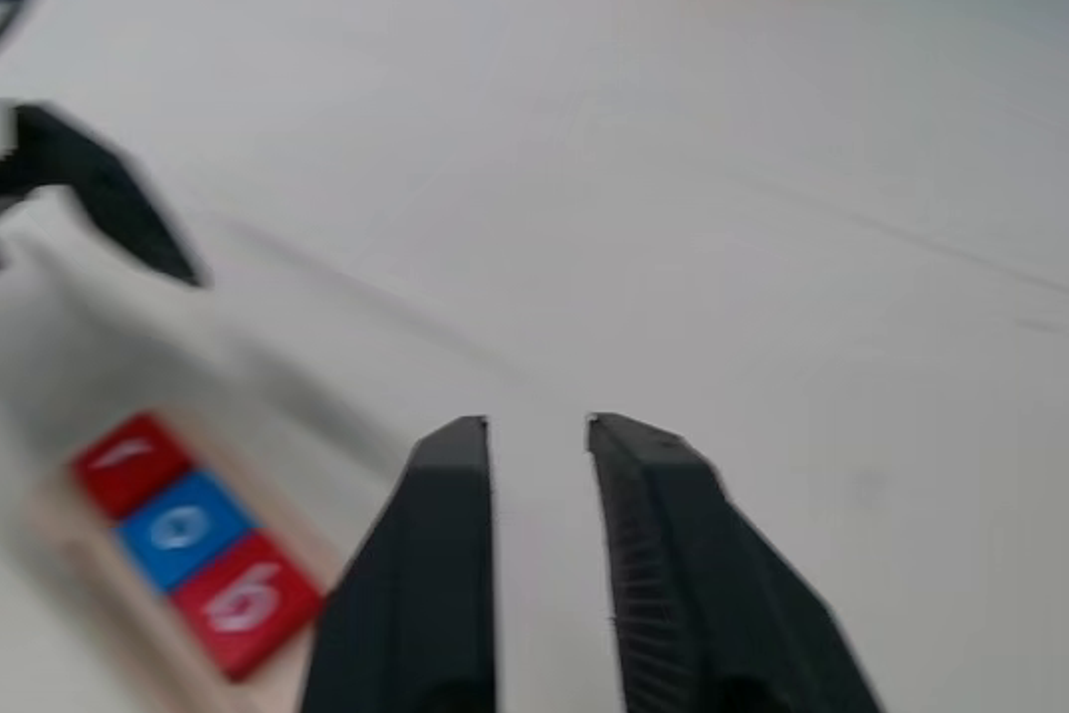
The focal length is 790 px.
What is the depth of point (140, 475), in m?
0.242
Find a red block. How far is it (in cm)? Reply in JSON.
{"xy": [132, 461], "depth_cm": 24.7}
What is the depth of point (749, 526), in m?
0.071
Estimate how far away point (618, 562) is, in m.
0.083
